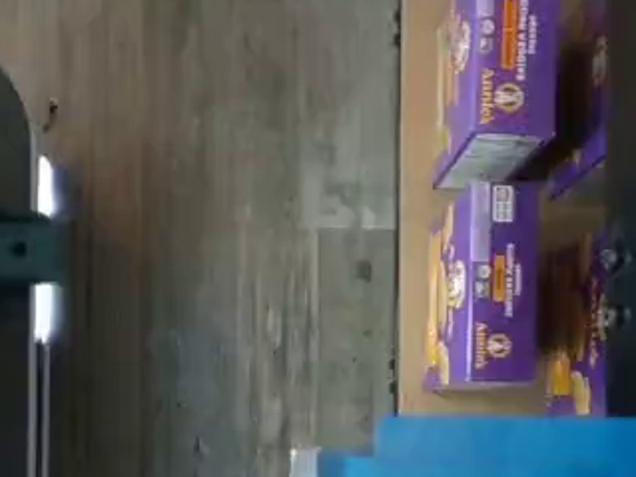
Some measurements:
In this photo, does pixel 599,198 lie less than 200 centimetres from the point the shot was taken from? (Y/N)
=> Y
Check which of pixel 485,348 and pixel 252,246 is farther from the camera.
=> pixel 252,246
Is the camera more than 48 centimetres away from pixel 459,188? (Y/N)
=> Y
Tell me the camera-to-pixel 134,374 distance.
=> 104.3 centimetres
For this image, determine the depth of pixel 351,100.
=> 109.6 centimetres
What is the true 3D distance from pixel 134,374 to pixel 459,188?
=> 32.2 centimetres
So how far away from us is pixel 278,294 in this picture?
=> 106.3 centimetres
